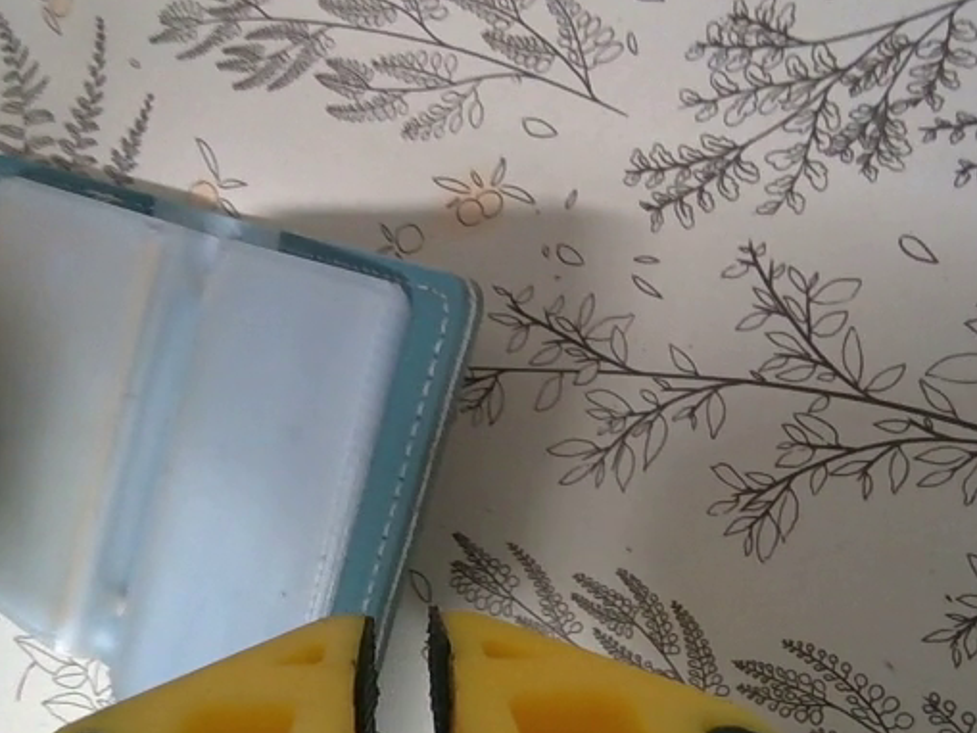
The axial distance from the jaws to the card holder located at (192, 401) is 5.8 centimetres.
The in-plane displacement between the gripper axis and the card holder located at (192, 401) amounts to 3.9 centimetres left and 0.4 centimetres up.
